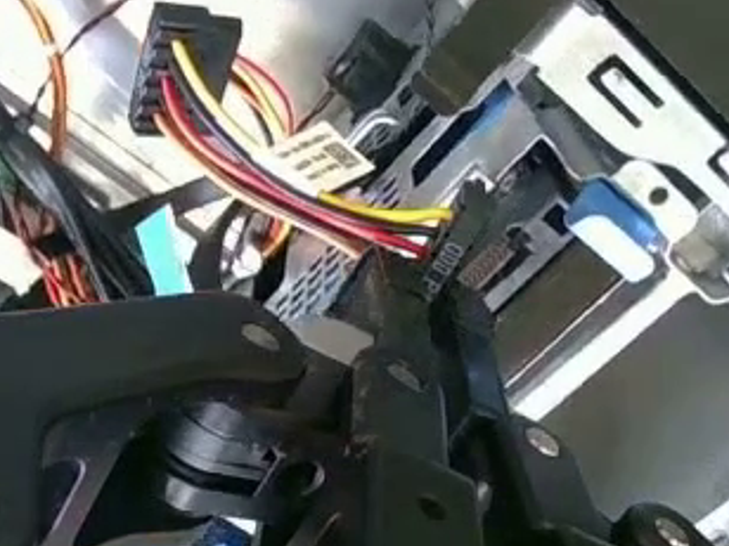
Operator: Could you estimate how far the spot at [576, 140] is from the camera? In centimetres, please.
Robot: roughly 16.6 centimetres
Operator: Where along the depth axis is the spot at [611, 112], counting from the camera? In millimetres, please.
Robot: roughly 144 millimetres
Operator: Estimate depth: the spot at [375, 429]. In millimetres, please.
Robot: roughly 103 millimetres
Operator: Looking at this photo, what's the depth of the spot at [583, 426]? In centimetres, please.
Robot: roughly 27.1 centimetres
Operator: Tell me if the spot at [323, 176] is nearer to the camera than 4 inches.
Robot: no
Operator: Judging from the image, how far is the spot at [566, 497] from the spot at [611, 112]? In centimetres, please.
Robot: roughly 6.0 centimetres
